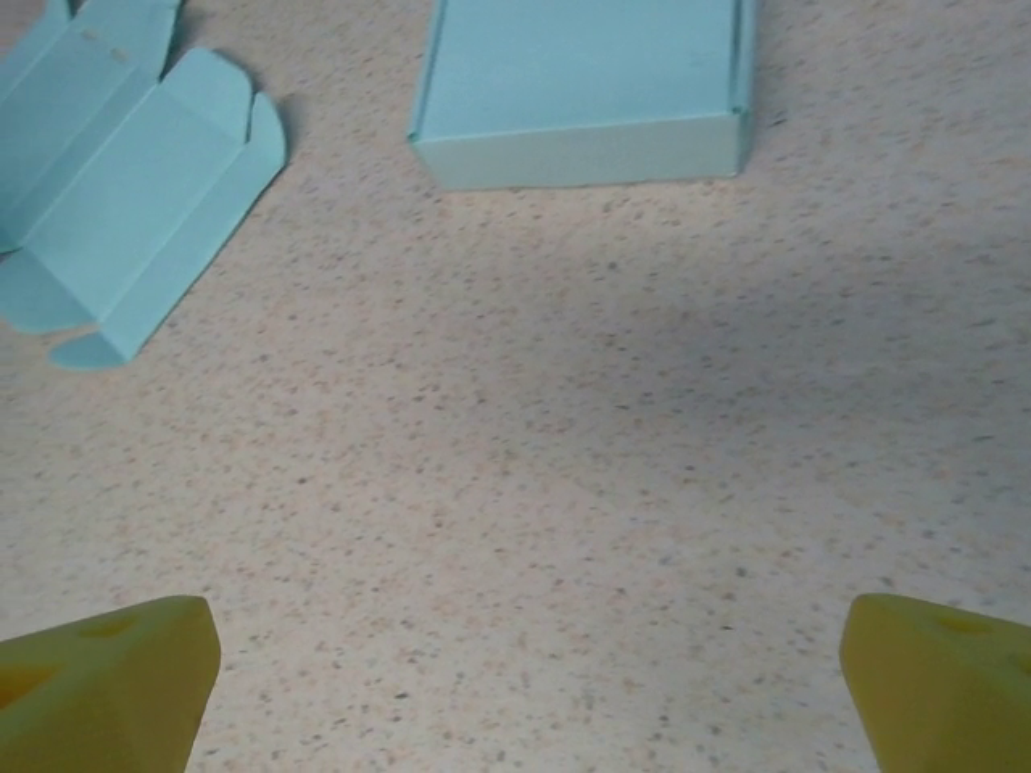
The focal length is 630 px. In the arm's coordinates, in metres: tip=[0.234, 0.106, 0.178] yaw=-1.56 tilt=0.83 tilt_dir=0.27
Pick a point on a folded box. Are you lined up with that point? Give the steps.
Folded box: at (588, 81)
Spot straight below the gripper: (643, 618)
Gap right in the picture ~ -0.003 m
Gap up in the picture ~ 0.223 m
Picture right, in the arm's axes = (cos(yaw), sin(yaw)) = (cos(-1.56), sin(-1.56)) = (0.011, -1.000)
Picture up, in the arm's axes = (-sin(yaw), cos(yaw)) = (1.000, 0.011)
Move = gap right * picture right + gap up * picture up = -0.003 * (0.011, -1.000) + 0.223 * (1.000, 0.011) = (0.223, 0.005) m
Target = tip + move = (0.234, 0.106) + (0.223, 0.005) = (0.457, 0.111) m
Distance to move = sqrt(0.223**2 + 0.005**2) = 0.223 m
Lined up (within 0.02 m)? 0.223 >= 0.02, so no
